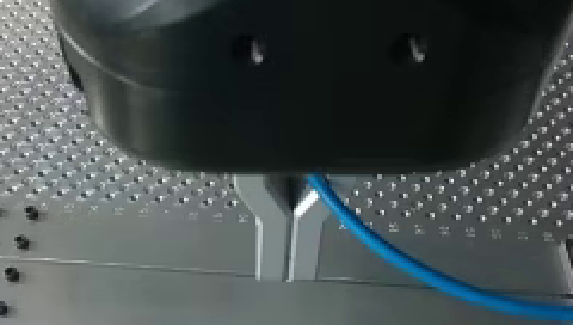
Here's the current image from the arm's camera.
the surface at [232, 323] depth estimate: 50.3 cm
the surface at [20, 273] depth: 51.9 cm
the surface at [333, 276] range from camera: 54.1 cm
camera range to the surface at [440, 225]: 58.5 cm
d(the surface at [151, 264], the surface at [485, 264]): 25.4 cm
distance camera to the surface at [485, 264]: 56.1 cm
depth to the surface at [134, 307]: 50.6 cm
